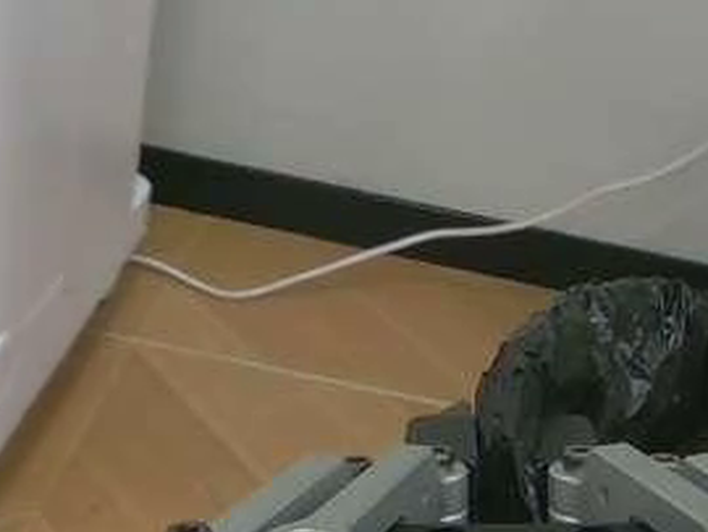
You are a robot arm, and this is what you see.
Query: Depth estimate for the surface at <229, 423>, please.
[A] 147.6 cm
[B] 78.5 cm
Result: B
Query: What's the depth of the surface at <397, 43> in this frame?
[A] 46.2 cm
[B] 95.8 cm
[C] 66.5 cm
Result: B
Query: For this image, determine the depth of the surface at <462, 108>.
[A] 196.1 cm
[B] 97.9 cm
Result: B
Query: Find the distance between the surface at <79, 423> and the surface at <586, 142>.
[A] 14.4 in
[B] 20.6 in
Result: B
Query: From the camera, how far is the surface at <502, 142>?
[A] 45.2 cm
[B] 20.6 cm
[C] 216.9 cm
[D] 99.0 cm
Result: D
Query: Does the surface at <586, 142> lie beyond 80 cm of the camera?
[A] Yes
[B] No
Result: A
